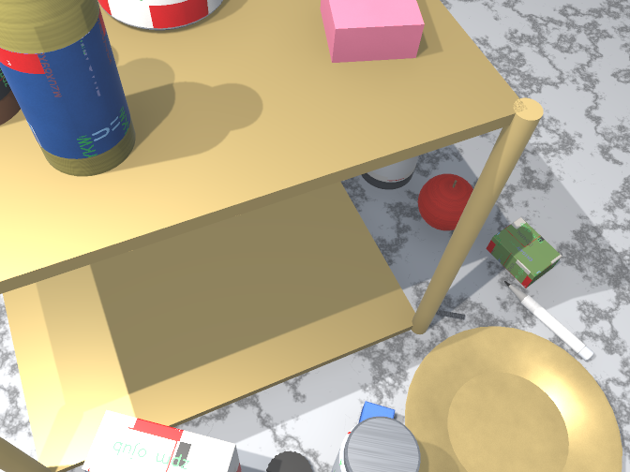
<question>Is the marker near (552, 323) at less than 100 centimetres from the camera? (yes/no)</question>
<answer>yes</answer>
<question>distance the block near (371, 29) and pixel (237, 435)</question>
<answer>39.3 centimetres</answer>
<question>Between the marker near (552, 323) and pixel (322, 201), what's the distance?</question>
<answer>28.2 centimetres</answer>
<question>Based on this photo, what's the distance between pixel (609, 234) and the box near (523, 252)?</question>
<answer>13.1 centimetres</answer>
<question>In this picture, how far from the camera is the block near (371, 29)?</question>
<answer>36.6 centimetres</answer>
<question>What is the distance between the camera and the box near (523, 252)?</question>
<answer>67.5 centimetres</answer>
